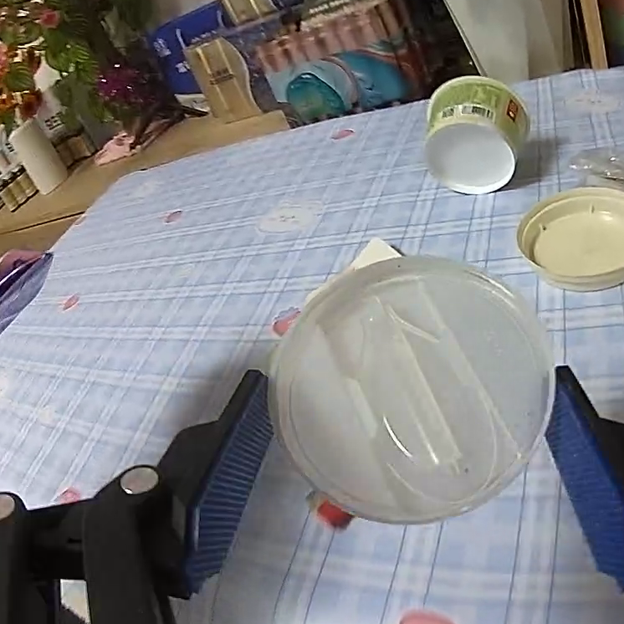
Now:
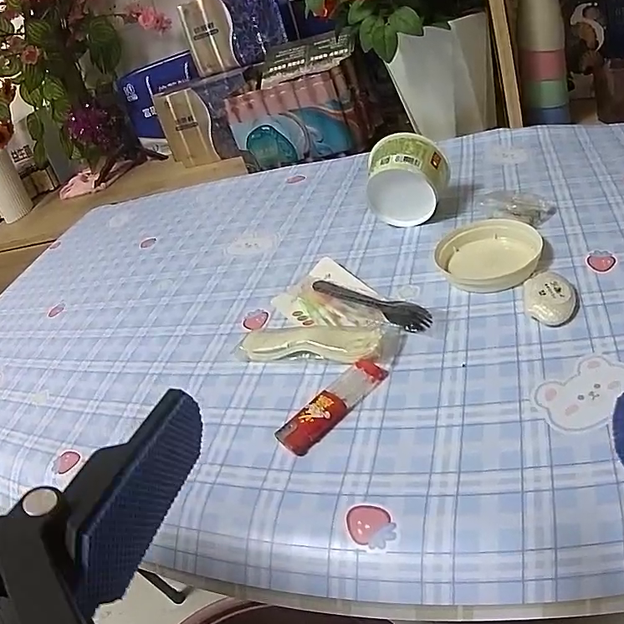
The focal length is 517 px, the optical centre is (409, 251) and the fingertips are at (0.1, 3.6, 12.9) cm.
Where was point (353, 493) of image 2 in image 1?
[408, 591]
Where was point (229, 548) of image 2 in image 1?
out of view
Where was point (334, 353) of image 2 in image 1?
[385, 376]
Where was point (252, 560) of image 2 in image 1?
out of view
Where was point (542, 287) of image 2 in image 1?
out of view
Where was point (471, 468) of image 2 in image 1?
[569, 564]
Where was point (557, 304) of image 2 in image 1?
out of view
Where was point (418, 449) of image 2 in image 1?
[498, 531]
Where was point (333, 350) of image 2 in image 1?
[384, 371]
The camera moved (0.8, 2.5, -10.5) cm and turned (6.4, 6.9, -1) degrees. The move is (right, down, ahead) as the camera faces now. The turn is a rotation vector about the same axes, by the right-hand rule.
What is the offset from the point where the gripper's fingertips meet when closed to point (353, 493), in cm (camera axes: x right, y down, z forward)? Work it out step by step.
Same point in image 1: (408, 591)
Lens distortion: too large to triangulate
Depth by eye: about 27.1 cm
Right of the camera: about -3.2 cm
Down from the camera: about 13.8 cm
Offset = (right, down, depth) - fingertips = (-3.2, 13.8, 27.1) - (0.1, 3.6, 12.9) = (-3.3, 10.2, 14.2) cm
Between the fingers? no
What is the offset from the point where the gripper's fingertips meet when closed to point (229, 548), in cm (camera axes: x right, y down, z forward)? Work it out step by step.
Same point in image 1: out of view, so can't triangulate
Depth by eye: about 25.1 cm
Right of the camera: about -10.5 cm
Down from the camera: about 17.3 cm
Offset = (right, down, depth) - fingertips = (-10.5, 17.3, 25.1) - (0.1, 3.6, 12.9) = (-10.6, 13.7, 12.2) cm
Between the fingers? no
